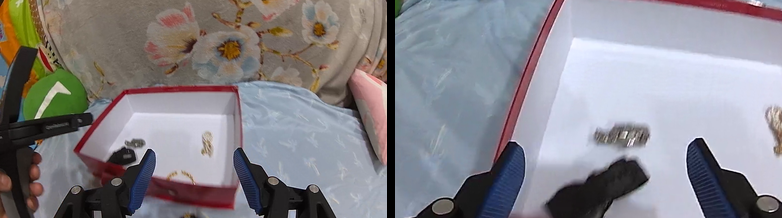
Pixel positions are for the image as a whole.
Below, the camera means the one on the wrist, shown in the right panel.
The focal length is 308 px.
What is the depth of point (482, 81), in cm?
34.0
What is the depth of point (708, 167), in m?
0.096
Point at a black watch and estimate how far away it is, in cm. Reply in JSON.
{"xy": [598, 191], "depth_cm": 23.1}
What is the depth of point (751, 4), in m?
0.305
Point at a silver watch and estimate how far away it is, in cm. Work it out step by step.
Location: (622, 137)
Edge pixels: (593, 135), (650, 135)
Span in the image = 650 − 593 = 57 px
Actual span ≈ 5.5 cm
Depth = focal length × actual span / span in the image = 308 × 5.5 / 57 = 29.7 cm
